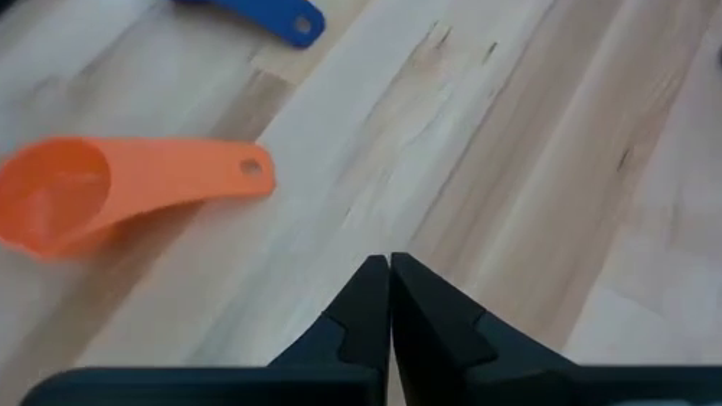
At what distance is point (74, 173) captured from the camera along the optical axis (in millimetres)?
227

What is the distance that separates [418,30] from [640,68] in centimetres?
11.9

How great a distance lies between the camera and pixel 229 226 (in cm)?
22.7

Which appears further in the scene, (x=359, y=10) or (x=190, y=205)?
(x=359, y=10)

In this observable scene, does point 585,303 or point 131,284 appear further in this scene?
point 131,284

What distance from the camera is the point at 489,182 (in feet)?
0.739

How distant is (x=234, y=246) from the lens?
8.72 inches

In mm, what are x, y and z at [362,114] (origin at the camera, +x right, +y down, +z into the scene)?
(0, -47, 249)

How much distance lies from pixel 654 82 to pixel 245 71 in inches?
8.65

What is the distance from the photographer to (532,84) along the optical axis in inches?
9.74

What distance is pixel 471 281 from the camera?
0.206 meters

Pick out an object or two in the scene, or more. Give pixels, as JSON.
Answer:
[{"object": "orange measuring cup", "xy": [94, 196]}]

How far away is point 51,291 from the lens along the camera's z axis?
0.219 meters

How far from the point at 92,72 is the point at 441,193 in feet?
0.736

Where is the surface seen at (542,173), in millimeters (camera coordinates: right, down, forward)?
(86, -14, 225)

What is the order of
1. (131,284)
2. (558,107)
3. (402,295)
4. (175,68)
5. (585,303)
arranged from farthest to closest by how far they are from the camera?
(175,68) > (558,107) > (131,284) > (585,303) > (402,295)

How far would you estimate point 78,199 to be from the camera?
0.226 metres

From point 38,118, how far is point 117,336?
149 mm
